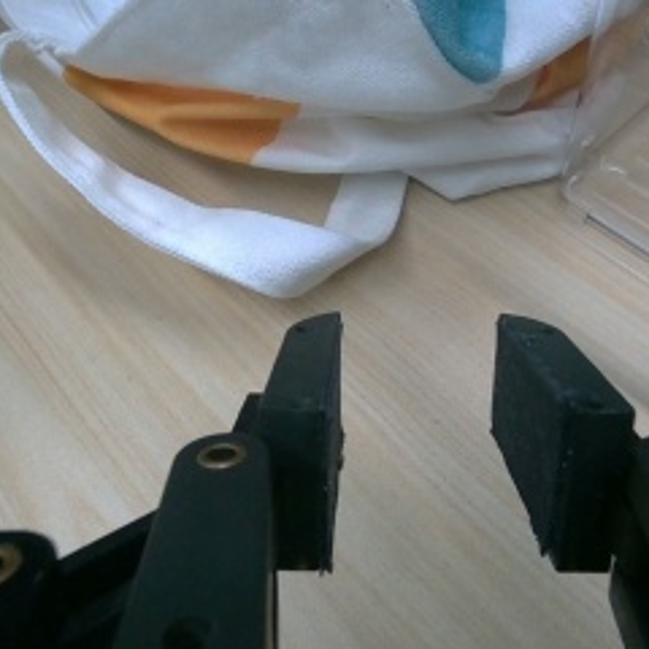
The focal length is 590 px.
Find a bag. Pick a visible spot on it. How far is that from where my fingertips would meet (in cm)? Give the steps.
Where the fingertips would meet: at (416, 358), depth ≈ 11.2 cm
Bag: at (379, 90), depth ≈ 14.5 cm
Forward = object depth − fingertip depth = 14.5 − 11.2 = 3.3 cm
Right of the fingertips ≈ -0.6 cm
Down from the fingertips ≈ -6.4 cm
Distance = √(forward² + right² + down²) = √(3.3² + (-0.6)² + (-6.4)²) = 7.2 cm
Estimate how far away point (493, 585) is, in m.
0.136
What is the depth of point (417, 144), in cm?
17.1
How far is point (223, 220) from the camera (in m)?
0.167
